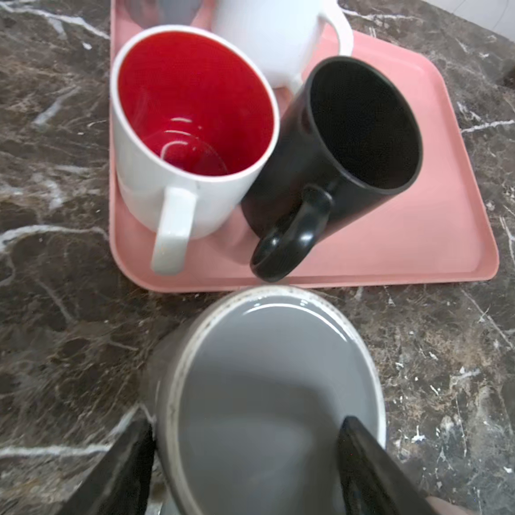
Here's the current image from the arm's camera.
Prompt: If this photo were flipped top to bottom, which half would the part of the pink rectangular plastic tray located at (420,258) appear in, left or right? Return JSON.
Response: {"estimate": "right"}

Prompt: In 'the grey glazed ceramic mug located at (263,364) is ___ the camera than the glossy black mug located at (352,153)', which phrase, closer to or farther from, would make the sentence right? Return JSON.
Response: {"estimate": "closer to"}

Prompt: If the camera pans steadily, which direction, left or right, keeps the glossy black mug located at (352,153) in view the longest? Return JSON.
Response: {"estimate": "right"}

